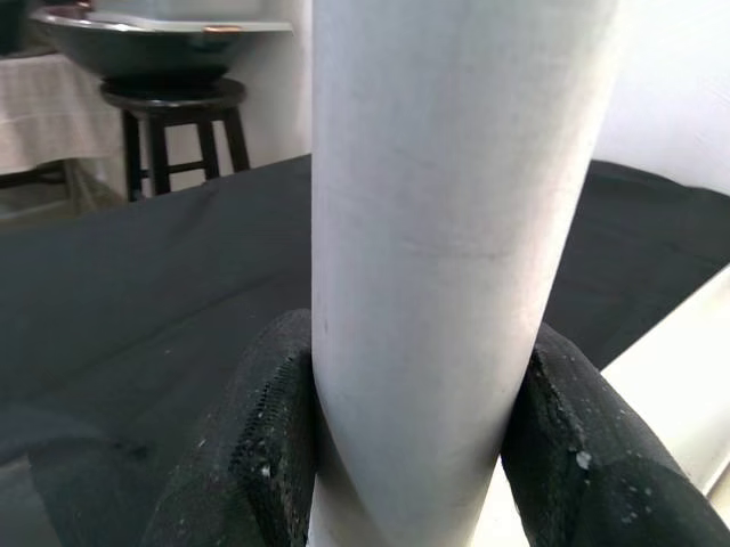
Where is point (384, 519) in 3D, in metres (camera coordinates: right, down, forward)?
(0.003, 0.040, 0.073)

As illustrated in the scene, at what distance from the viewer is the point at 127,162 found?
33.84 inches

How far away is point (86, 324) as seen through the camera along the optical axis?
0.879 feet

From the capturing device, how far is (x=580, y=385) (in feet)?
0.216

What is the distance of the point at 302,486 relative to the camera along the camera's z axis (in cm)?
6.8

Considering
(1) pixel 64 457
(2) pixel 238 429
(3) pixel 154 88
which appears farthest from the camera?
(3) pixel 154 88

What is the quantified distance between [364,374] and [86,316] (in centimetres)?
26.8

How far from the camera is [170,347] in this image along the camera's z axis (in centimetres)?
25.8

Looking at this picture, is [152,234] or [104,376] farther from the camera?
[152,234]

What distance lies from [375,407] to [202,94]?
2.802 ft

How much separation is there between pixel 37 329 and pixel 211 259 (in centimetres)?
11.2

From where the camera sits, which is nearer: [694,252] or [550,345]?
[550,345]

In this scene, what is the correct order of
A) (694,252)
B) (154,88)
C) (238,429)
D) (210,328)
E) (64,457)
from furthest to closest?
(154,88) > (694,252) > (210,328) > (64,457) > (238,429)

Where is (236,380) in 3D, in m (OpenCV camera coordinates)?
(-0.019, 0.016, 0.069)

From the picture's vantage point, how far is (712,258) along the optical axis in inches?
16.07

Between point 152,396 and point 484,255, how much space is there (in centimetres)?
22.1

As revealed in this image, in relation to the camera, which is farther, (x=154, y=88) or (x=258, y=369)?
(x=154, y=88)

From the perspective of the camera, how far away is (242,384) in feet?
0.221

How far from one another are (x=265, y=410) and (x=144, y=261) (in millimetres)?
298

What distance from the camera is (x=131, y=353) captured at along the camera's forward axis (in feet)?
0.823

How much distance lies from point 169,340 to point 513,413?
232 millimetres

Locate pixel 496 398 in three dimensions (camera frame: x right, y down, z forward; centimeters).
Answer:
(1.9, 1.8, 6.6)

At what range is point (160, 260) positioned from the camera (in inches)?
12.85
